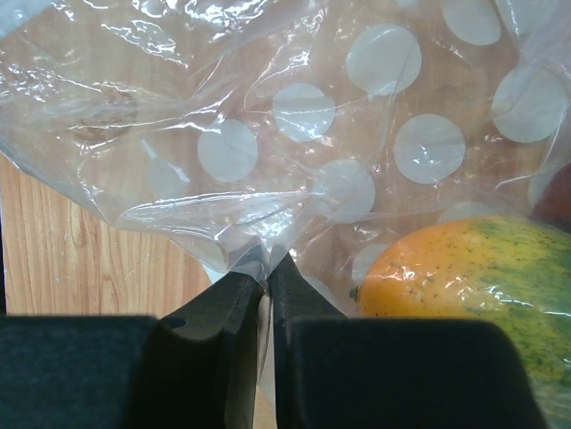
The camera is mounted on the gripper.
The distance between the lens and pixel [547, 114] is 5.8 inches.
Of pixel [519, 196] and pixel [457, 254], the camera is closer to pixel [457, 254].
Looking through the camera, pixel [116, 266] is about 8.2 inches away.
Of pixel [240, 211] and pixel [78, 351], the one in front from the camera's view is pixel [78, 351].
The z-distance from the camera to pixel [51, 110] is 7.9 inches.
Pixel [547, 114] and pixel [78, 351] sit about 6.9 inches from each other.
